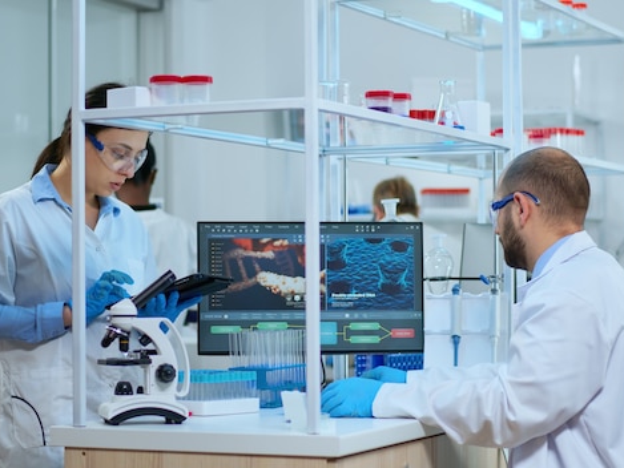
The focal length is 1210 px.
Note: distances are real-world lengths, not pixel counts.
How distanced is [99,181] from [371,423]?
82 cm

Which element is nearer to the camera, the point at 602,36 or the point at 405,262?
the point at 405,262

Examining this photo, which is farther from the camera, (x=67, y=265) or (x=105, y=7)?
(x=105, y=7)

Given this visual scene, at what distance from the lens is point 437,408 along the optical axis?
93.2 inches

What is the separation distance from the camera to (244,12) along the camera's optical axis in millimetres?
6596

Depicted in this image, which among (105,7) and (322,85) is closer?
(322,85)

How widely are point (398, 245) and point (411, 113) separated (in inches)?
12.8

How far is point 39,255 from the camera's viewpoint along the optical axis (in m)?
2.72

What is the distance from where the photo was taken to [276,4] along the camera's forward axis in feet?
21.7

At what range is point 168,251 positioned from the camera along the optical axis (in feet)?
16.2

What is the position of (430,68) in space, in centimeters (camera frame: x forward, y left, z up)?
(654, -64, 90)

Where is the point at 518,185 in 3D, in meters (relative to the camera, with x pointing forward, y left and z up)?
(2.46, -0.42, 0.10)

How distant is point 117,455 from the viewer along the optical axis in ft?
7.37

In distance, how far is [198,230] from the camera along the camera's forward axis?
2730 mm

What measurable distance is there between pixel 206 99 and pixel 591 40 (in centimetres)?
203

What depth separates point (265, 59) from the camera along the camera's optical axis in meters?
6.61

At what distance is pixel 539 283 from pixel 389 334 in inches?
19.5

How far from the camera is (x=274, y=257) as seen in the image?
2.75m

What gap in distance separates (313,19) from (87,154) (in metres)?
0.68

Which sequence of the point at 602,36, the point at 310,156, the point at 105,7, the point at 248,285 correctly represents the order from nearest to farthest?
the point at 310,156, the point at 248,285, the point at 602,36, the point at 105,7

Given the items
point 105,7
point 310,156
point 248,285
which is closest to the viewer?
point 310,156

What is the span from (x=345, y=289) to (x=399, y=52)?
4.03 meters

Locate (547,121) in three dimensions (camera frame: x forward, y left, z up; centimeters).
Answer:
(592, -115, 55)
